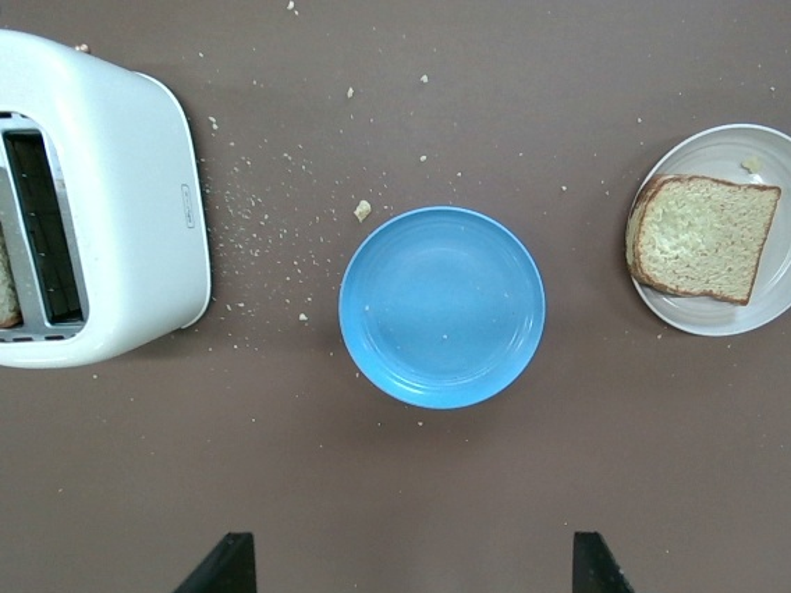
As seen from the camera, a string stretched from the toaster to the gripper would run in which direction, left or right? right
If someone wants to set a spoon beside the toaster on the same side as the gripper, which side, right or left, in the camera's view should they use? right
